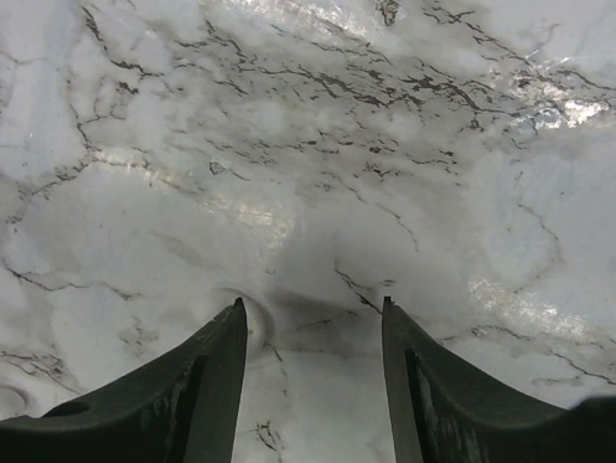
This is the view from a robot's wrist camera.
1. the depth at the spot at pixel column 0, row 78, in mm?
168 mm.
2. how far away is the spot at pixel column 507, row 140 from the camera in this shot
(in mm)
139 mm.
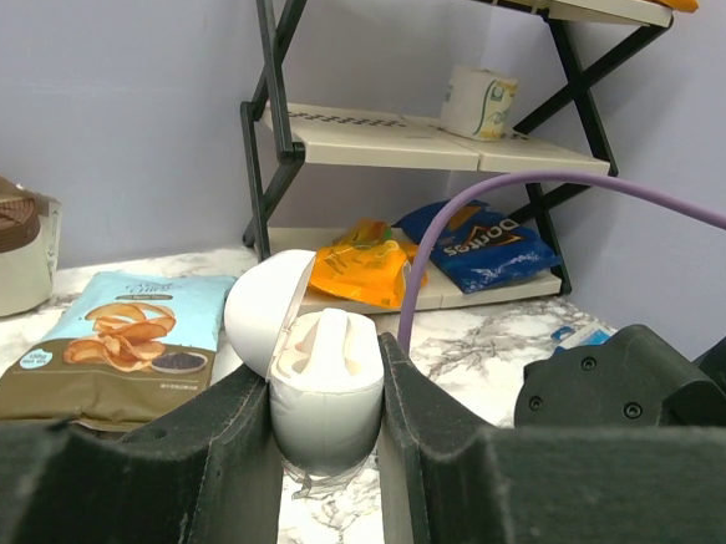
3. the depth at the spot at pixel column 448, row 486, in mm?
31 mm.
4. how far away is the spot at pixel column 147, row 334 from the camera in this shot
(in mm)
494 mm.
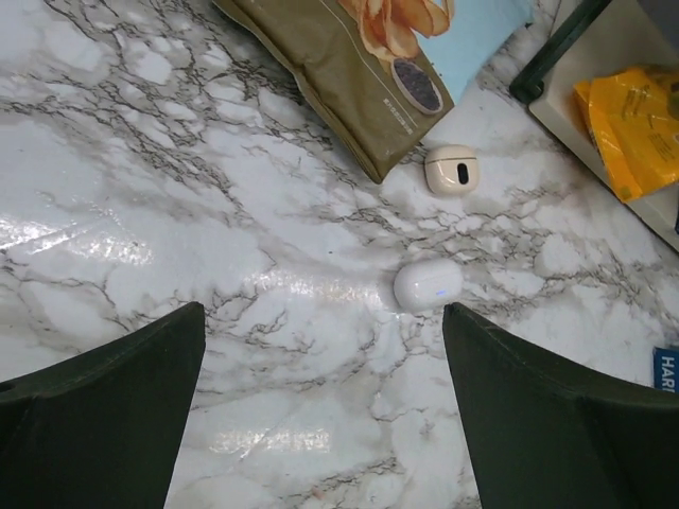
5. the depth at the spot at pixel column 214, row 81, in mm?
293 mm.
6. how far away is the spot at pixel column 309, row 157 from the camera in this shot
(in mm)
323 mm.
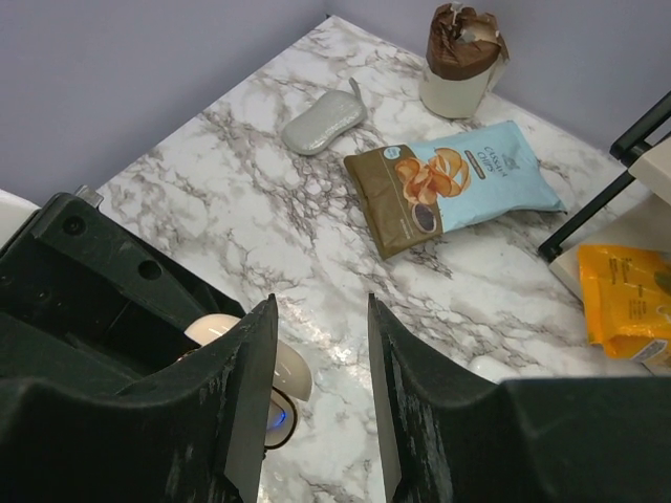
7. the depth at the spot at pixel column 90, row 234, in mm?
165 mm.
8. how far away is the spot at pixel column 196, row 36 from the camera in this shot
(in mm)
713 mm.
